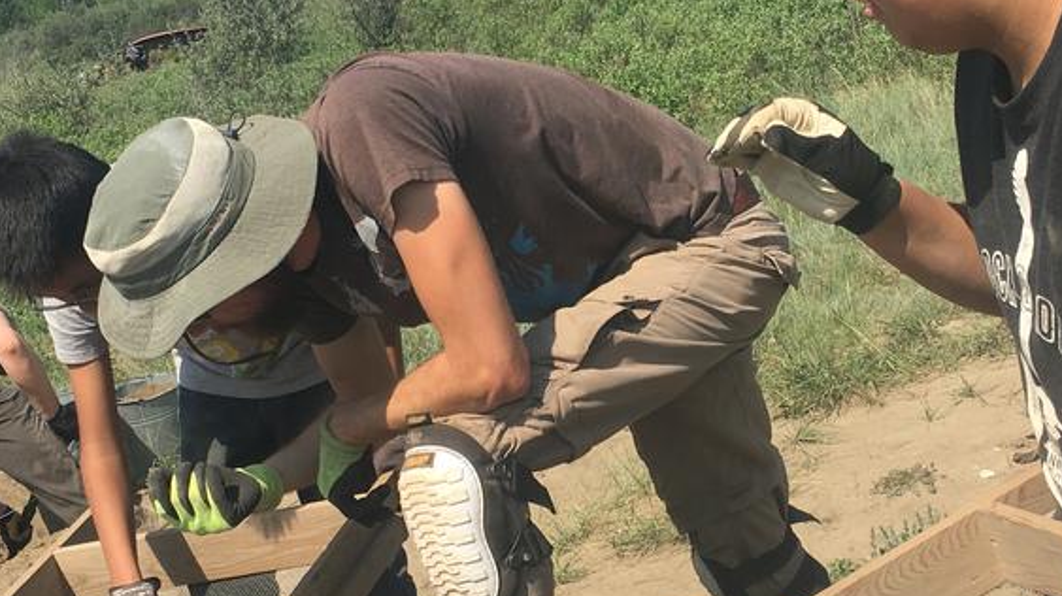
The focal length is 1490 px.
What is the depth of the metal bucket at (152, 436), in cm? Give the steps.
Endpoints: (137, 379), (143, 482)
Actual size ≈ 38.0 cm
Apparent size = √((143 - 137)² + (482 - 379)²) = 103 px
Distance from the camera = focal length · actual size / apparent size = 1490 · 38.0 / 103 = 549.7 cm
